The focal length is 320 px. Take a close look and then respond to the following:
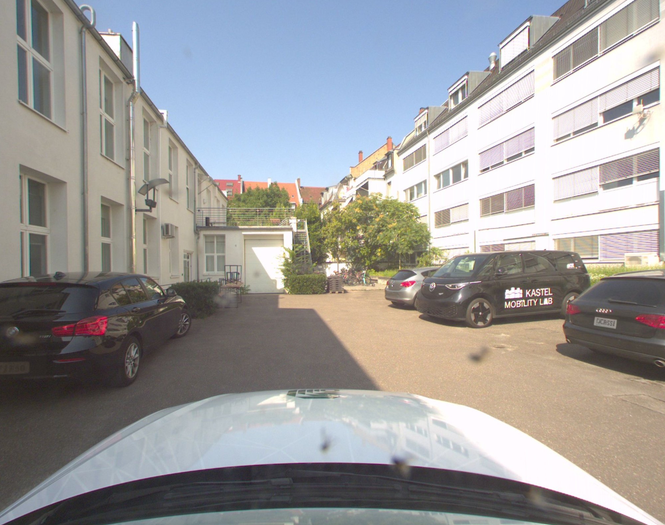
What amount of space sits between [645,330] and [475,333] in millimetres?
3177

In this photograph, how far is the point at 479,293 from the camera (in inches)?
318

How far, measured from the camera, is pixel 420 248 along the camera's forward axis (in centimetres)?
2955

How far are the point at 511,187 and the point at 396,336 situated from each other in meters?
16.8

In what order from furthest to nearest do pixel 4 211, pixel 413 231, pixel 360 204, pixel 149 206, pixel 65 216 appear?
1. pixel 360 204
2. pixel 413 231
3. pixel 149 206
4. pixel 65 216
5. pixel 4 211

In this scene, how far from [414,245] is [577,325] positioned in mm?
23924

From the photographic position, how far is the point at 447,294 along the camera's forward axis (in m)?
8.36

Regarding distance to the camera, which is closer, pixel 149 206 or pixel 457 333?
pixel 457 333

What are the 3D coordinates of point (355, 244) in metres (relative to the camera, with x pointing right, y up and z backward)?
(1.79, 1.39, -26.16)

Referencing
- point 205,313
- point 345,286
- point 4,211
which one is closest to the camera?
point 4,211

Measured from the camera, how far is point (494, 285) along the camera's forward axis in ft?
27.5

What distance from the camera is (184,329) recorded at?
6604mm

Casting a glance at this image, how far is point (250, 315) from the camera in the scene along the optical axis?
380 inches

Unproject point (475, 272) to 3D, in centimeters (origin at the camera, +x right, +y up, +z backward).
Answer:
(352, -25, -828)

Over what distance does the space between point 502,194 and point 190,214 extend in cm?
1869

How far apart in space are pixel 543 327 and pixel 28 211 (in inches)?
468

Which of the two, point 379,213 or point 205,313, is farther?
point 379,213

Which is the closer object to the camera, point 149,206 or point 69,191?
point 69,191

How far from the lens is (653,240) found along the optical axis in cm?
1342

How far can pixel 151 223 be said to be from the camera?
1262 centimetres

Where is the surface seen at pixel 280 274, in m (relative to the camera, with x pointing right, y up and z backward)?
(-3.34, -0.74, -20.06)

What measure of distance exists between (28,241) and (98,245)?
198 cm

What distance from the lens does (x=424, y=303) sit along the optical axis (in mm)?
8885
